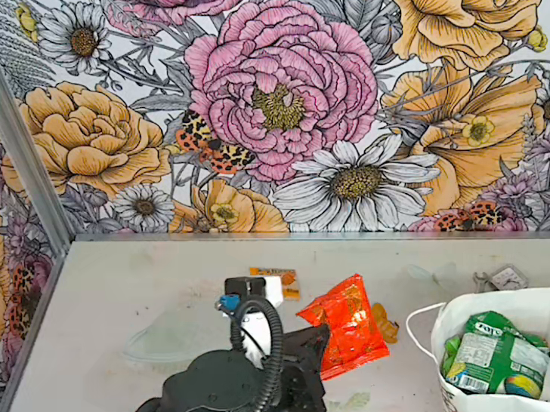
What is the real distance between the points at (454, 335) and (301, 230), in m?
0.509
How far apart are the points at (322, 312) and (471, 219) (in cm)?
74.5
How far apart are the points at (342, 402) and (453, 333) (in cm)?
23.5
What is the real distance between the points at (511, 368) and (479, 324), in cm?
9.3
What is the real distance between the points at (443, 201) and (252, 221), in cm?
40.9
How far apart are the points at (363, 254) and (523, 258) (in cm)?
34.0
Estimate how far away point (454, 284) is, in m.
1.177
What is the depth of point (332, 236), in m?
1.271
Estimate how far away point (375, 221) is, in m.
1.252
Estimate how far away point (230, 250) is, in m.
1.217
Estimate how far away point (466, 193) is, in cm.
119.6
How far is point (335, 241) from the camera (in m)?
1.261
